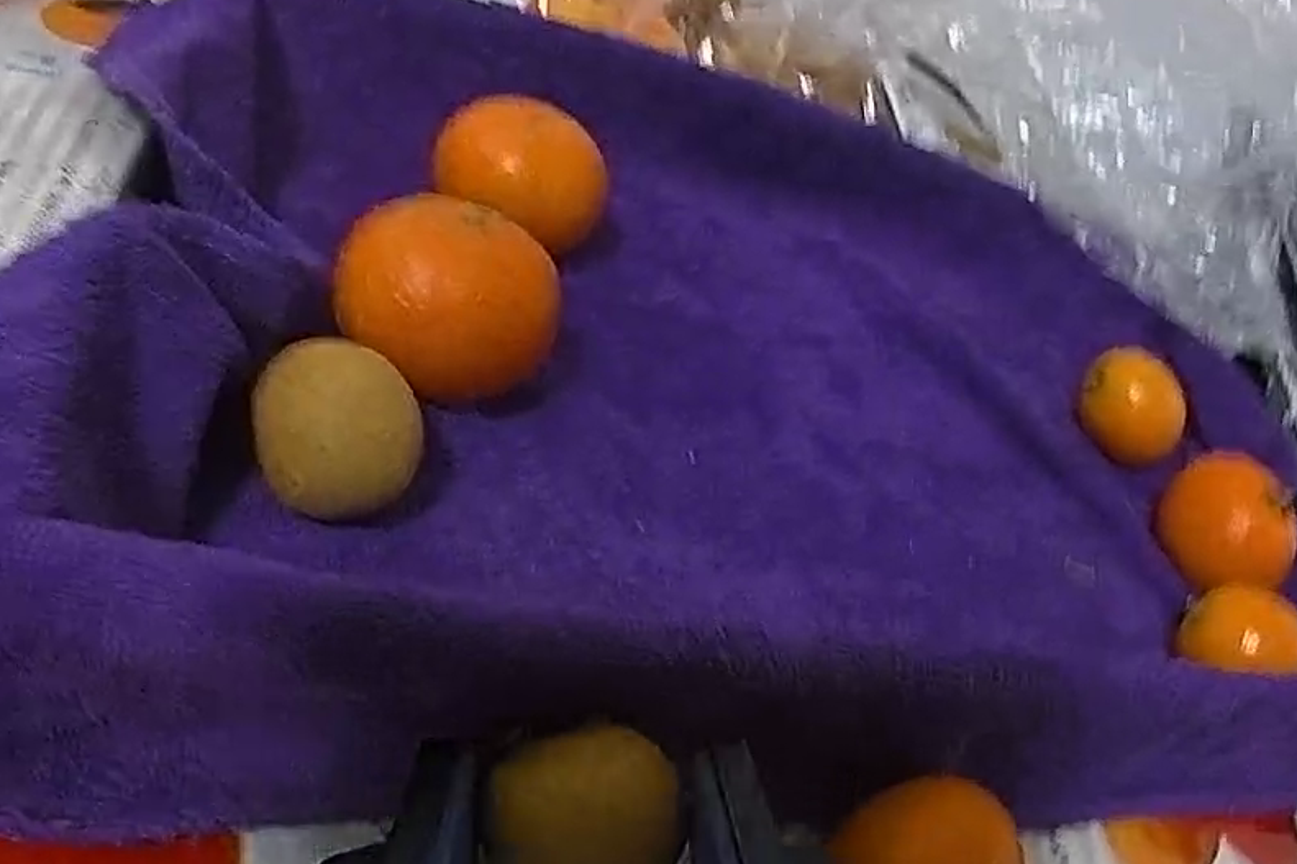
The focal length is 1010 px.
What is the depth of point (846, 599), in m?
0.190
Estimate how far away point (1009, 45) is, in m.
0.326
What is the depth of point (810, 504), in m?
0.205
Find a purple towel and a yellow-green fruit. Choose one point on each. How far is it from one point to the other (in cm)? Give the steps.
Purple towel: pixel (792, 495), depth ≈ 20.5 cm
Yellow-green fruit: pixel (336, 422), depth ≈ 14.7 cm
Offset across the image ≈ 8.1 cm
Depth offset = 20.5 - 14.7 = 5.8 cm
Total distance = sqrt(offset across the image^2 + depth offset^2) = sqrt(8.1^2 + 5.8^2) = 10.0 cm
